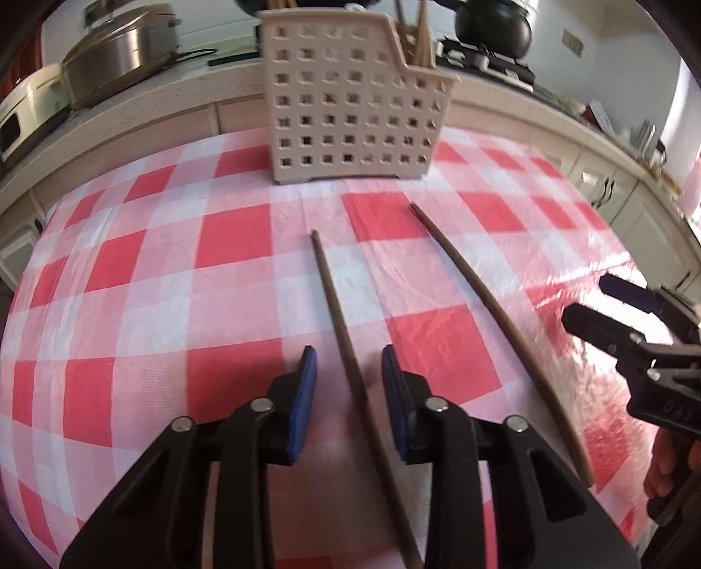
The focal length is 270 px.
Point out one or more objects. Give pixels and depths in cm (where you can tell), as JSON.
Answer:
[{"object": "red-checked tablecloth", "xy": [131, 272], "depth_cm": 15.5}, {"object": "rice cooker", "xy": [118, 52]}]

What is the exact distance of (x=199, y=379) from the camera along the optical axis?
4.73 inches

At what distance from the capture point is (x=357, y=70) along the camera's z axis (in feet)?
0.468

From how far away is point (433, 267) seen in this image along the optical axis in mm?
175

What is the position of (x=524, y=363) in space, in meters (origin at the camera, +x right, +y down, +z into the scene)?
(0.108, 0.046, 0.138)

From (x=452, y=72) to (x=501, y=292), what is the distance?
0.320 meters

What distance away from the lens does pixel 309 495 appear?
94 mm

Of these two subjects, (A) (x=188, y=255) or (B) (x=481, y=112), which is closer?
(A) (x=188, y=255)

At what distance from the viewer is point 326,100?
0.162 m

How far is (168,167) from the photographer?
0.780ft

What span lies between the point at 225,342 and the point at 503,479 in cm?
14.0

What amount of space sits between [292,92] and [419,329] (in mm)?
178

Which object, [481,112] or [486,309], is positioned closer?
[486,309]

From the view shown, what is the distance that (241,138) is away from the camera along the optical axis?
0.274 meters

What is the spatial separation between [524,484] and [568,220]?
0.328 meters

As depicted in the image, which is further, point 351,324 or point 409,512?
point 351,324

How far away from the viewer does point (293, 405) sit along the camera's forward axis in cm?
8.0

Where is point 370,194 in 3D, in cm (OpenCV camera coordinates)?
(1.8, -7.9, 21.7)
